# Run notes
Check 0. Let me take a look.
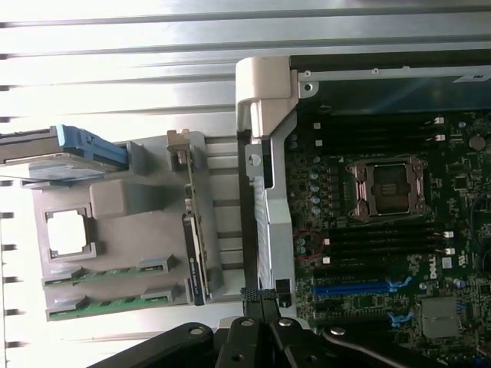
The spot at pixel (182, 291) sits 365mm from the camera.
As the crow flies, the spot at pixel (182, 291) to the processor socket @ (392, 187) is 281mm.
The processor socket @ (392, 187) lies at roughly 362mm from the camera.
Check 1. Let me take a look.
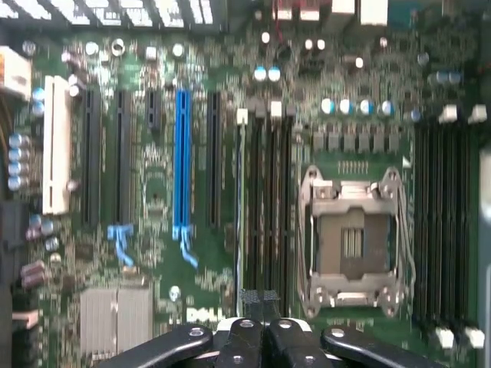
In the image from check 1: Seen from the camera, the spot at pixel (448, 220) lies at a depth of 206mm.
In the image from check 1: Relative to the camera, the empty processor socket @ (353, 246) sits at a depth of 205mm.
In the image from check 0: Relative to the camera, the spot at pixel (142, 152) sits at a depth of 366mm.
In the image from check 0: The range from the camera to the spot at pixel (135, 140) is 372mm.
